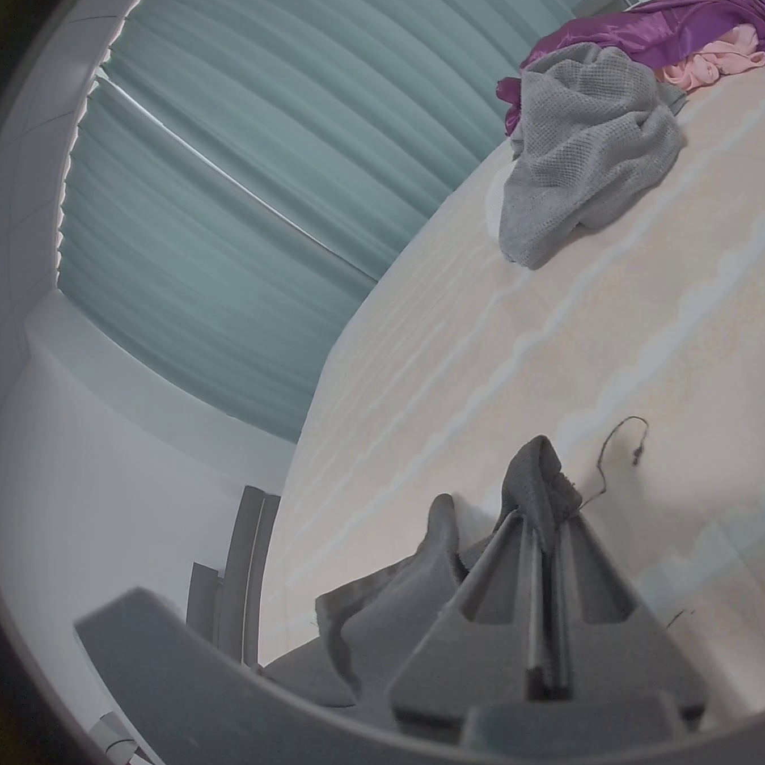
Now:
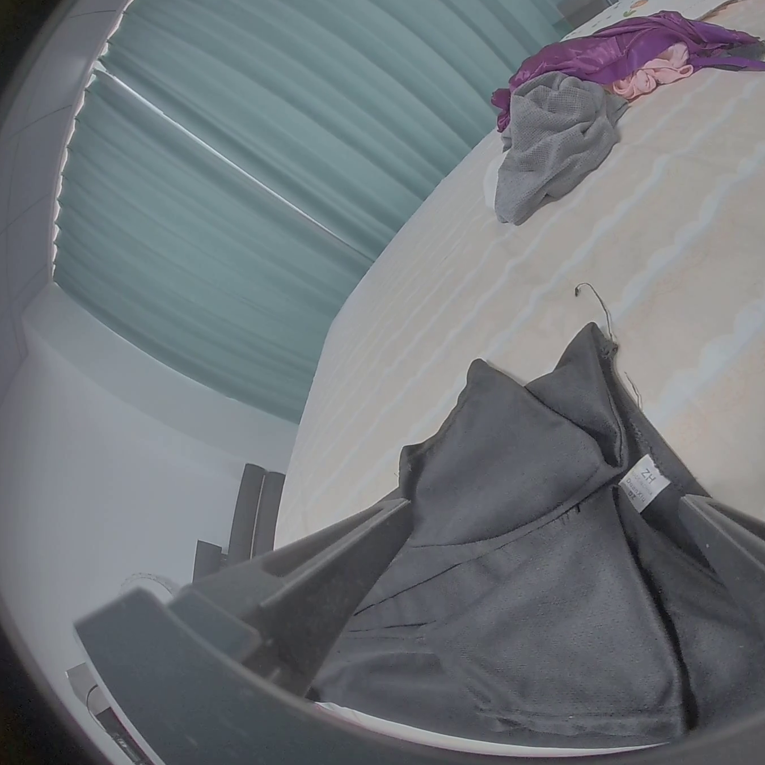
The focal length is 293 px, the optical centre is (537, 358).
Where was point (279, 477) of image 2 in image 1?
[276, 501]
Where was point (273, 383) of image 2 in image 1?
[275, 404]
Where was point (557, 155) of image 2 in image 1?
[600, 160]
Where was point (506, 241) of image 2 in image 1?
[515, 295]
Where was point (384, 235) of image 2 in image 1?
[387, 255]
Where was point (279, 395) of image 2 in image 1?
[280, 415]
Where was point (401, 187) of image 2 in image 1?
[406, 205]
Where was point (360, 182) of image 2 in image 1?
[361, 199]
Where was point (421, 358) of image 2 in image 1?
[394, 463]
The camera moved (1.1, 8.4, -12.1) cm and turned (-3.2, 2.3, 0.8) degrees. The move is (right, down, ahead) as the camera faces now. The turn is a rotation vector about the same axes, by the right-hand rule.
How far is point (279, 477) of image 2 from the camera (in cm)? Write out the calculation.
Same point in image 1: (276, 501)
Lens distortion: too large to triangulate
Depth ≈ 165.5 cm
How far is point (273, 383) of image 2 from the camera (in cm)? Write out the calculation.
Same point in image 1: (275, 404)
Lens distortion: too large to triangulate
Depth ≈ 174.6 cm
